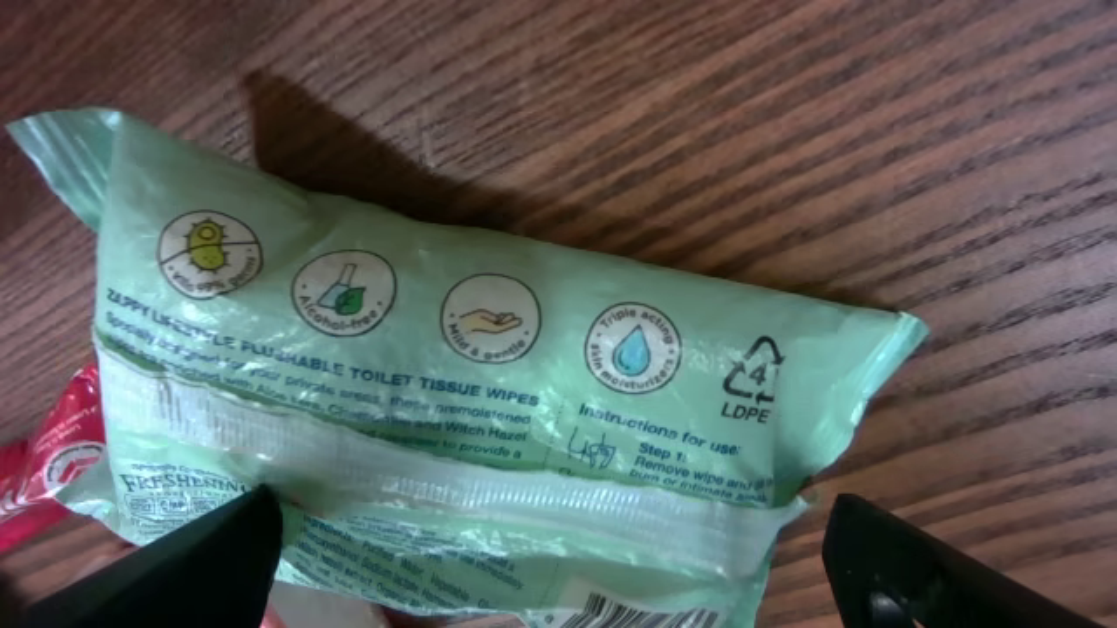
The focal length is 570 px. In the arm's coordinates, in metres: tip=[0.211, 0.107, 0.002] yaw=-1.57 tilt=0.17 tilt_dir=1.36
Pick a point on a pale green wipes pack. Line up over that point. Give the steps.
Pale green wipes pack: at (541, 417)
Spot straight below the gripper: (552, 519)
Gap right in the image ≈ 0.000 m
Gap up in the image ≈ 0.026 m
Image right, in the arm's axes = (cos(yaw), sin(yaw)) = (cos(-1.57), sin(-1.57)) = (0.001, -1.000)
Image up, in the arm's axes = (-sin(yaw), cos(yaw)) = (1.000, 0.001)
Move = gap right · image right + gap up · image up = 0.000 · (0.001, -1.000) + 0.026 · (1.000, 0.001) = (0.026, 0.000) m
Goal = tip + move = (0.211, 0.107) + (0.026, 0.000) = (0.237, 0.107) m
Distance to move = √(0.026² + 0.000²) = 0.026 m
Already lined up (within 0.02 m)? 0.026 ≥ 0.02, so no
